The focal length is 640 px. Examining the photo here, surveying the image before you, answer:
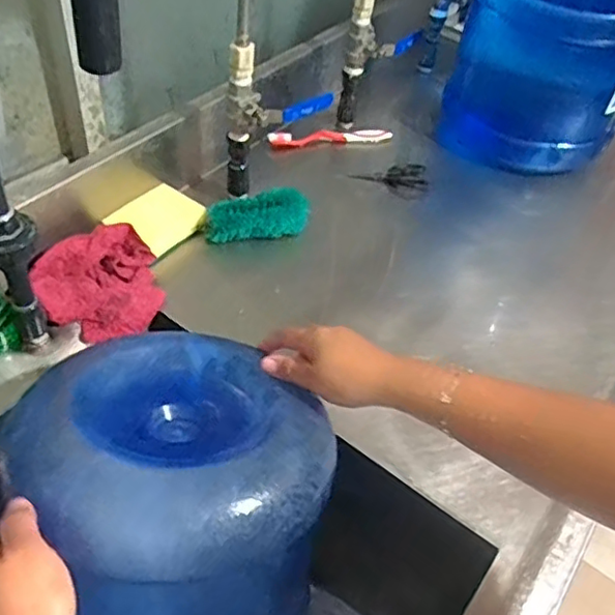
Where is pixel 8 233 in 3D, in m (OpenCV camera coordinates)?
(-0.251, -0.062, 0.542)

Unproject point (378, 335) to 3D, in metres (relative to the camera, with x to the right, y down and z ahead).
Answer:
(0.079, 0.032, 0.720)

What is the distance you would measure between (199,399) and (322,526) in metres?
0.364

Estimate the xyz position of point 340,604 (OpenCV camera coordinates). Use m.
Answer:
(0.042, 0.385, 0.837)

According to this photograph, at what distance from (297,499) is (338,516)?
385 millimetres

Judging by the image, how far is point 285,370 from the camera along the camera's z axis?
1.746ft

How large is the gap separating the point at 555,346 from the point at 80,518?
546 millimetres

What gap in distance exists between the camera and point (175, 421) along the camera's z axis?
521 millimetres

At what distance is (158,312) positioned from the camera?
694 millimetres

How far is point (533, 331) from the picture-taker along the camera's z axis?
75.7cm

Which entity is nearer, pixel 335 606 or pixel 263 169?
pixel 335 606

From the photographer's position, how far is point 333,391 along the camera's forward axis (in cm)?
50.7

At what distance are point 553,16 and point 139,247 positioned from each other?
0.562m

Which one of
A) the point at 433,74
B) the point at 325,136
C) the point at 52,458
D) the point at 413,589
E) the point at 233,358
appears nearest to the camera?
the point at 52,458

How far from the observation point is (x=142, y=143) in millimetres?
744

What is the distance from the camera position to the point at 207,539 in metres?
0.416

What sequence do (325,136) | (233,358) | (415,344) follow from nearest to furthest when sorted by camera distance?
(233,358) < (415,344) < (325,136)

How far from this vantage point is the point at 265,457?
461mm

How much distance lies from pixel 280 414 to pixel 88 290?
0.286m

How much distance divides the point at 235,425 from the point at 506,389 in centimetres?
21.2

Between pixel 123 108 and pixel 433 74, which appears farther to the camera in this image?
pixel 433 74

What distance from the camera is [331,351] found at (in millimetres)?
513

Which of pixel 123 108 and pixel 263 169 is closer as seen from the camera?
pixel 123 108
